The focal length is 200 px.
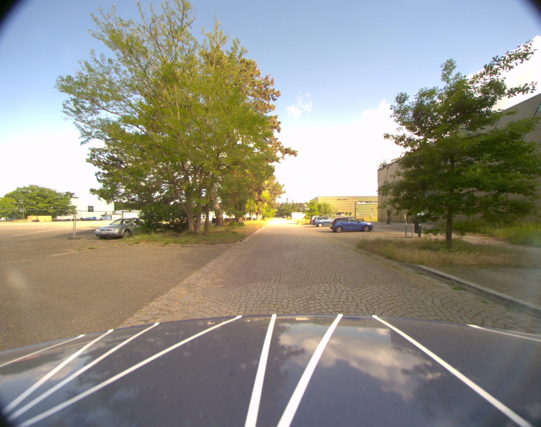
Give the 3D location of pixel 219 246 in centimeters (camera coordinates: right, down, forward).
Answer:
(-275, 179, 1066)

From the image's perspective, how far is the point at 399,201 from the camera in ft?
28.5

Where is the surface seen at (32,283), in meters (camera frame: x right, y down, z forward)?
(-6.04, 1.78, 5.05)

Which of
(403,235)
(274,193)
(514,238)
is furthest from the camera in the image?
(274,193)

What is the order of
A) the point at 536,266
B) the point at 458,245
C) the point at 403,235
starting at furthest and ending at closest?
the point at 403,235 → the point at 458,245 → the point at 536,266

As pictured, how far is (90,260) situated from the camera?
307 inches

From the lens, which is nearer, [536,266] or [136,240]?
[536,266]

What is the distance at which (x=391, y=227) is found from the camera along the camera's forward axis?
22098 mm

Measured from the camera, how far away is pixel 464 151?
225 inches

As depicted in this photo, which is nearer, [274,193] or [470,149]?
[470,149]

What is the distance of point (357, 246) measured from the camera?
32.2 feet

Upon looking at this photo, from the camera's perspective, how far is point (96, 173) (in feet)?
54.1

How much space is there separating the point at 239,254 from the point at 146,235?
293 inches

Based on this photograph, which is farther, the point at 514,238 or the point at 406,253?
the point at 514,238

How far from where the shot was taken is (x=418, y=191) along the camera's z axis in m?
8.26

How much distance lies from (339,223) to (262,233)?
738 centimetres

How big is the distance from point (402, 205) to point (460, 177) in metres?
1.99

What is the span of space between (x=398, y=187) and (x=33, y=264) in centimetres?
1396

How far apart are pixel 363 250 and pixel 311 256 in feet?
9.90

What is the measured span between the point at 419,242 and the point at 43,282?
14.4m

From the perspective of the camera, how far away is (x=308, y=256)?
7.85 meters

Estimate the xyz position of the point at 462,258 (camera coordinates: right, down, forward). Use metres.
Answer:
(6.22, 1.46, 6.14)

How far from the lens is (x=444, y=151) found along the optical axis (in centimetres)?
620
